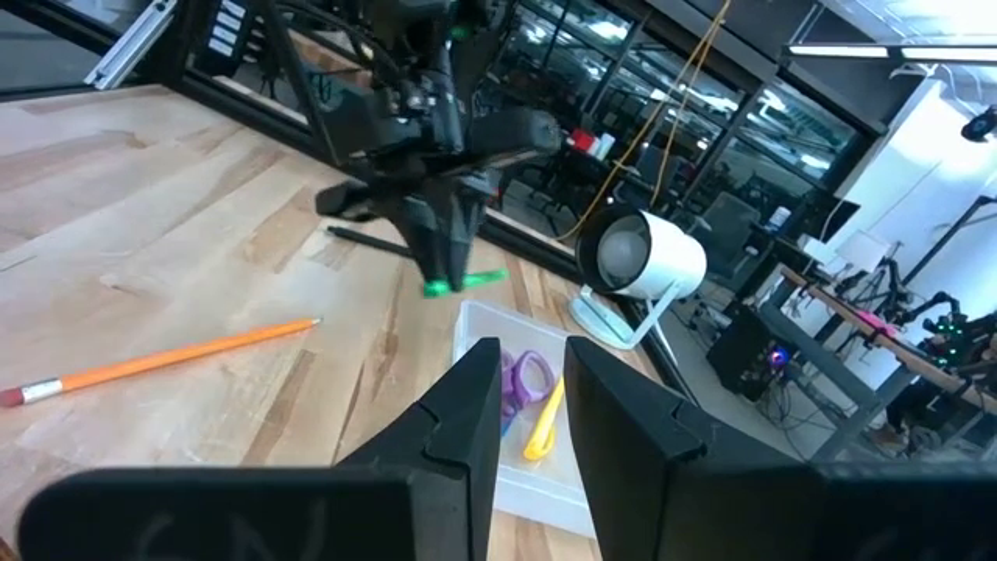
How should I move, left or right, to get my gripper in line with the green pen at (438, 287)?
Left
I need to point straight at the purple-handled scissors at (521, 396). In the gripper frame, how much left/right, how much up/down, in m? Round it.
Right 0.01m, down 0.18m
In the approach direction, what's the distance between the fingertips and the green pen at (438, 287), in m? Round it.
Approx. 0.23m
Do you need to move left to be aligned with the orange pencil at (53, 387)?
Yep
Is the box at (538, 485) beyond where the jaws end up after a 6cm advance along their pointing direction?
Yep
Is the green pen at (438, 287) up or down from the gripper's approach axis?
Down
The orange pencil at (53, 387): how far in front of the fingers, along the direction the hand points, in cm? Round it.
Approx. 11cm
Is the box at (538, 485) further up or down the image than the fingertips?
Down
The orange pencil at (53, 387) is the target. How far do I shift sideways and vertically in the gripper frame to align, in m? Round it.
Left 0.22m, down 0.08m
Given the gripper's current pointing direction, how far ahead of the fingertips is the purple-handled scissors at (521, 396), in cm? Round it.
Approx. 26cm
